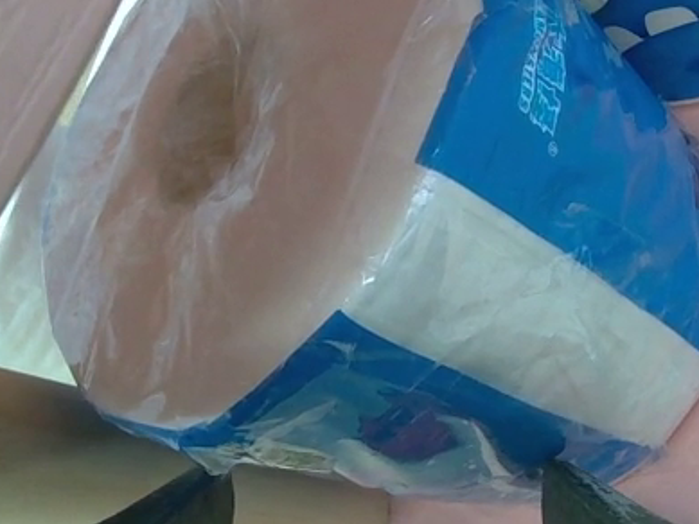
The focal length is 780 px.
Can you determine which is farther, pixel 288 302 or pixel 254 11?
pixel 254 11

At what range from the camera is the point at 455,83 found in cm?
9.8

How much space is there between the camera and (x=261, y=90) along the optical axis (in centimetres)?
11.9

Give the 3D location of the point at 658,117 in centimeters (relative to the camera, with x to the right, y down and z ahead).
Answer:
(5.7, -2.7, 14.1)

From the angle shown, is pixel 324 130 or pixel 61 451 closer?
pixel 324 130

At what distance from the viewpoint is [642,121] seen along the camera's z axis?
132mm

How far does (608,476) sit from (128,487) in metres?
0.098

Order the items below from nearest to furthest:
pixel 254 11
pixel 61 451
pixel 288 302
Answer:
1. pixel 288 302
2. pixel 254 11
3. pixel 61 451

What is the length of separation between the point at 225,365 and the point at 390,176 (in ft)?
0.115

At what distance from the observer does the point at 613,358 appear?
13.1cm

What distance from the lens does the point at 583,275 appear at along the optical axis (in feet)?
0.389

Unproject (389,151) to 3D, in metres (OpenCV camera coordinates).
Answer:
(0.005, -0.014, 0.099)

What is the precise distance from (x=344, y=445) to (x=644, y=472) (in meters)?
0.083

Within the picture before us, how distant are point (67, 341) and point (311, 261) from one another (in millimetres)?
58

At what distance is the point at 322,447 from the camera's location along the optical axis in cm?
11.7

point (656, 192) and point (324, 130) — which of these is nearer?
point (324, 130)

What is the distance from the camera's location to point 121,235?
0.439 feet

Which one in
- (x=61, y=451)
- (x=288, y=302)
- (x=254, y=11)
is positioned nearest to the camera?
(x=288, y=302)

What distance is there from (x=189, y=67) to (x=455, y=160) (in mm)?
55

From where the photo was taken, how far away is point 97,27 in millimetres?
51

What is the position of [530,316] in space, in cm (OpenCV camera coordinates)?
(2.7, 0.8, 11.5)

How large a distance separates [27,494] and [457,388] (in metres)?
0.082

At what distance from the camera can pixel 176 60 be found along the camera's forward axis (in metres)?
0.133
